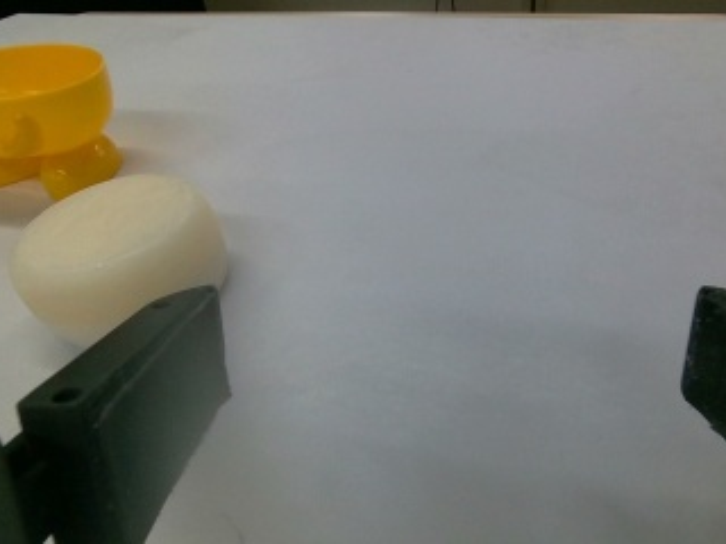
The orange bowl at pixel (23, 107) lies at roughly 9 inches from the camera.
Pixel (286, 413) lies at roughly 6 inches from the camera.
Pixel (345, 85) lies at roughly 13 inches from the camera.
